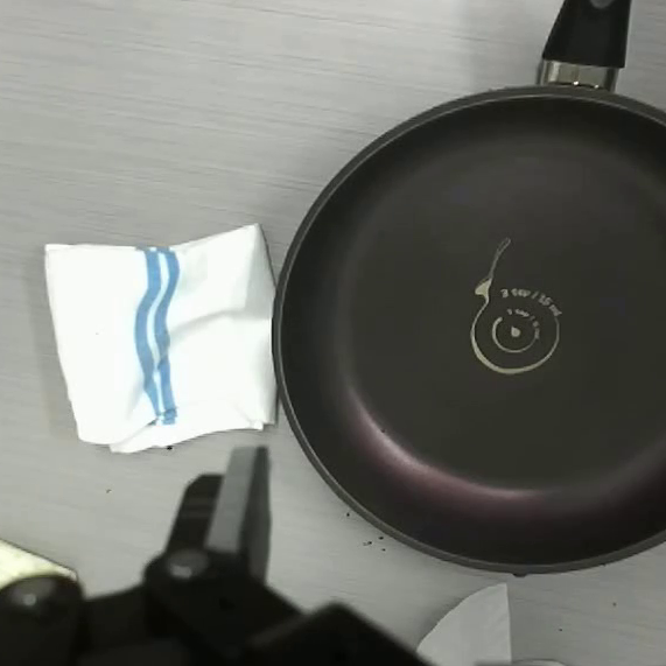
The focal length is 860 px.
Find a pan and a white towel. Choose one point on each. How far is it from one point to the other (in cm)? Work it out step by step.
Pan: at (538, 338), depth ≈ 58.7 cm
White towel: at (159, 307), depth ≈ 60.3 cm
Gap in the image plane ≈ 26.4 cm
Depth gap = 60.3 − 58.7 = 1.6 cm
Total distance = √(gap in the image plane² + depth gap²) = √(26.4² + 1.6²) = 26.4 cm
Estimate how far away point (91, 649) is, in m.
0.10
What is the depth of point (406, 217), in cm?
57.1
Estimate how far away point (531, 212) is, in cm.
55.5
